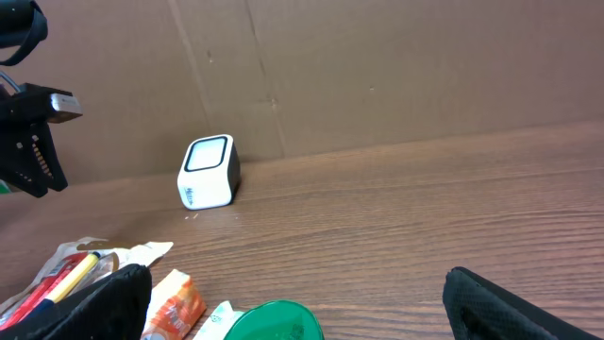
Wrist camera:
[request] what's the side-to-side gap from the fingers to the orange packet
(in mm) A rough figure will do.
[reply] left by 116
[request] depth from camera for the orange packet
(in mm) A rough figure will do. Digits only.
[reply] 287
